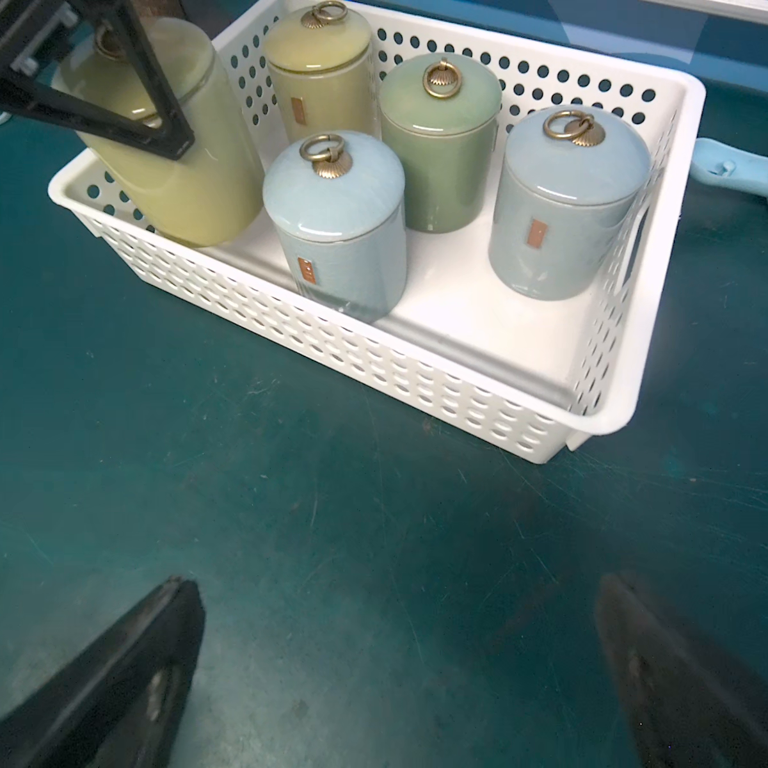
Measured horizontally, which side edge of the photo is a longer distance from the white basket near (521, 369): right or left? Left.
If you stood facing the lens, would the pale blue-grey tea canister near (577, 164) be on your right compared to the green canister near (440, 97)? No.
